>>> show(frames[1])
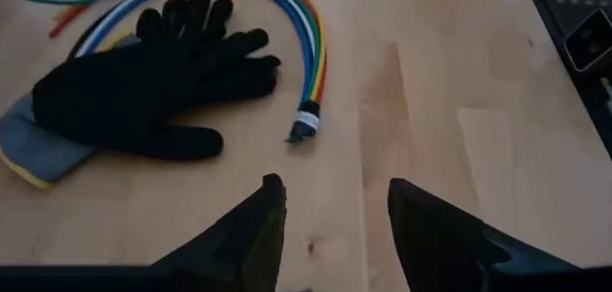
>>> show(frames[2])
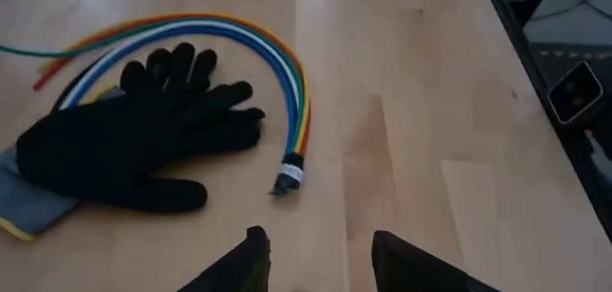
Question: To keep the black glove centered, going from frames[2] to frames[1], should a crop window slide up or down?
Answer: up

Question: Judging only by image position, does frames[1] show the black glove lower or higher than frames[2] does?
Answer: higher

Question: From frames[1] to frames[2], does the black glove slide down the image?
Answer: yes

